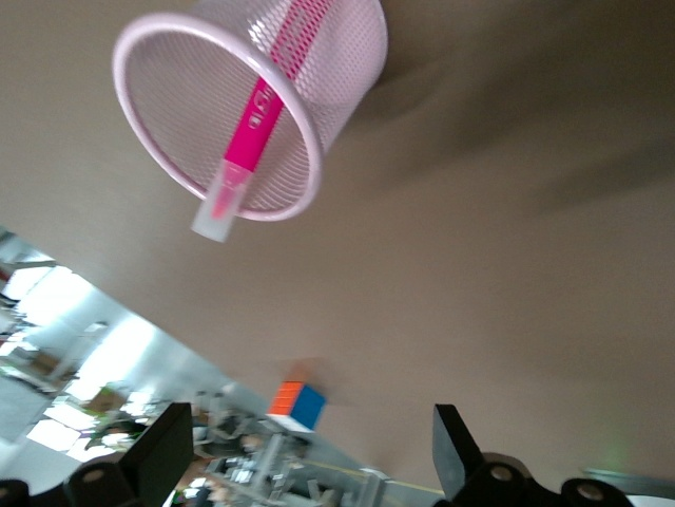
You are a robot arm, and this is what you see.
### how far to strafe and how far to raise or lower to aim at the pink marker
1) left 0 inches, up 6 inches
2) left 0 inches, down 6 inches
1

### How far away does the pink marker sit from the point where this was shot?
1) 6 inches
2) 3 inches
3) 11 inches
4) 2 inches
1

